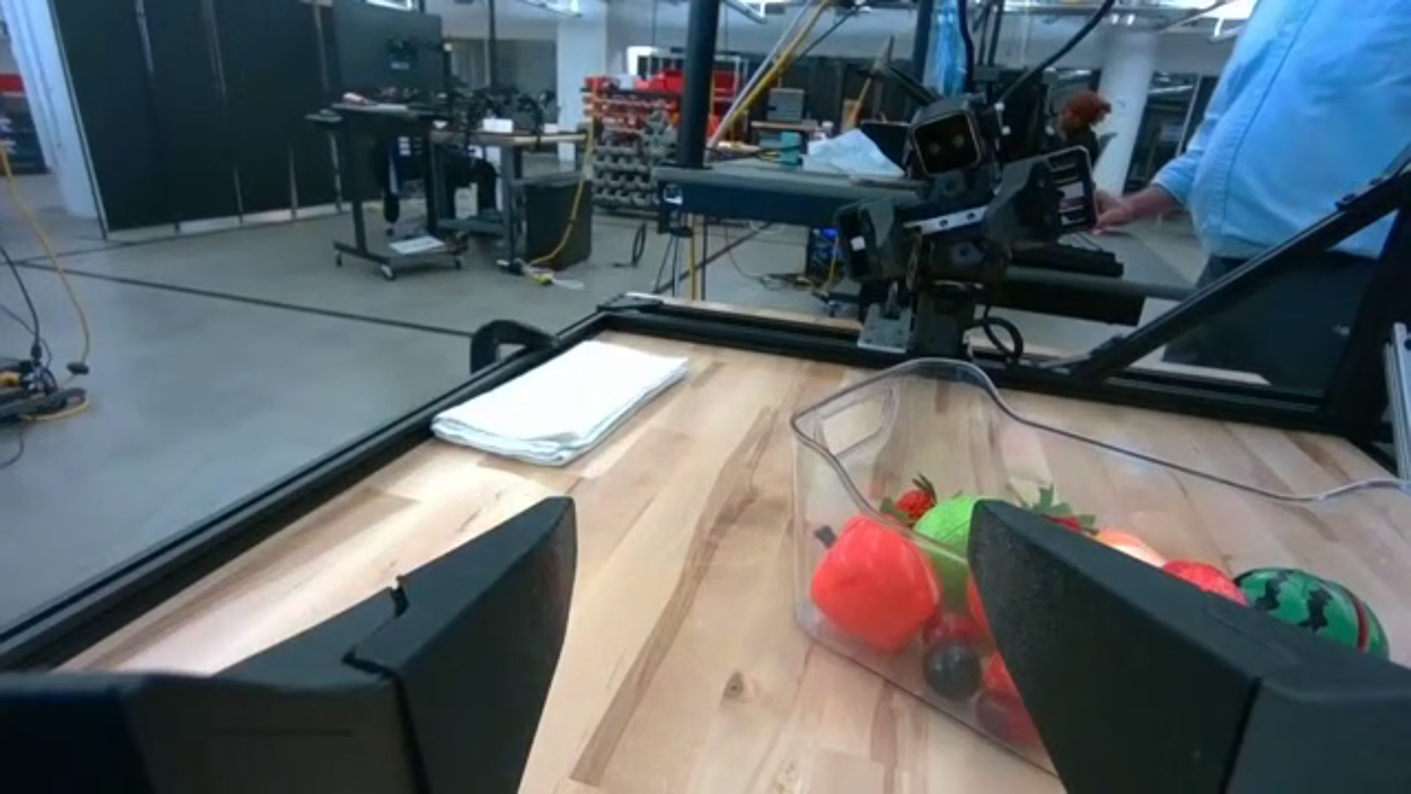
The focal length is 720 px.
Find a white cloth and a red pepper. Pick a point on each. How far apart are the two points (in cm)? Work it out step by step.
White cloth: at (541, 420), depth ≈ 58.6 cm
Red pepper: at (874, 592), depth ≈ 34.0 cm
Offset in the image plane ≈ 23.0 cm
Depth offset = 58.6 - 34.0 = 24.6 cm
Straight-line distance = sqrt(offset in the image plane^2 + depth offset^2) = sqrt(23.0^2 + 24.6^2) = 33.7 cm
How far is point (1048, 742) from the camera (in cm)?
8.7
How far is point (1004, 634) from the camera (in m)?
0.097
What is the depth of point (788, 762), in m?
0.304
